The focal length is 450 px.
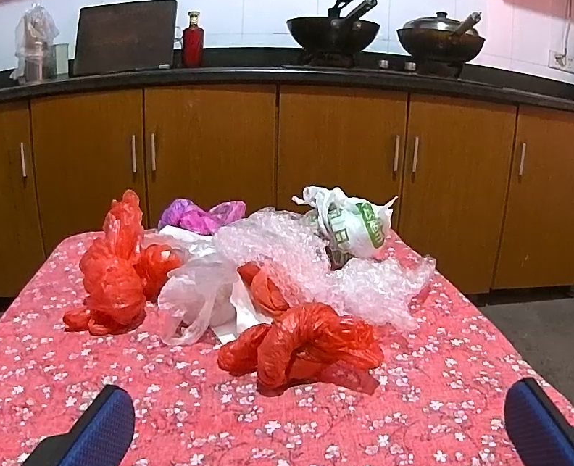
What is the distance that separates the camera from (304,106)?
1236 millimetres

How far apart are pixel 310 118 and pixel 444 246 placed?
0.605m

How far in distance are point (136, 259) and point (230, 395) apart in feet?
0.667

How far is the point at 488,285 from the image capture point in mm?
1472

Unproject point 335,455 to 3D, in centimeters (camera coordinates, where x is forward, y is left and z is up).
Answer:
(28.0, -3.2, -15.4)

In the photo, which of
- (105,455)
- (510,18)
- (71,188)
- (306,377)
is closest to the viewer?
(105,455)

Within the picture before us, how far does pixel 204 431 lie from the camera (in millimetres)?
302

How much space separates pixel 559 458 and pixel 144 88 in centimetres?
128.8

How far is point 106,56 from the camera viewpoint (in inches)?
62.63

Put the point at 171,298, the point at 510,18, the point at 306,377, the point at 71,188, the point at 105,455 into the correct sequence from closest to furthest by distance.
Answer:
the point at 105,455 < the point at 306,377 < the point at 171,298 < the point at 71,188 < the point at 510,18

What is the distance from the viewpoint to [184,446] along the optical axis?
0.935 ft

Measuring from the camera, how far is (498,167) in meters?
1.325

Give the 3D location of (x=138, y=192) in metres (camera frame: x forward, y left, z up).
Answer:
(1.275, 0.441, 0.123)

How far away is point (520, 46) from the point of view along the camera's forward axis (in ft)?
5.680

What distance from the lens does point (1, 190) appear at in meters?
1.234

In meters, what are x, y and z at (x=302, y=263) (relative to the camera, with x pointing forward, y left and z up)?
(0.447, -0.016, -0.030)

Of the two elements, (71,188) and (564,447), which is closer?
(564,447)

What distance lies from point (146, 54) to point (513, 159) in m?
1.413

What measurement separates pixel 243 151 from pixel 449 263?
76.8 centimetres

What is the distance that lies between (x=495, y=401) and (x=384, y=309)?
13.9 centimetres

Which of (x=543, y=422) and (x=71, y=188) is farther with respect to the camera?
(x=71, y=188)

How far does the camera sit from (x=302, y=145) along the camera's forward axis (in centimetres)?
127.0
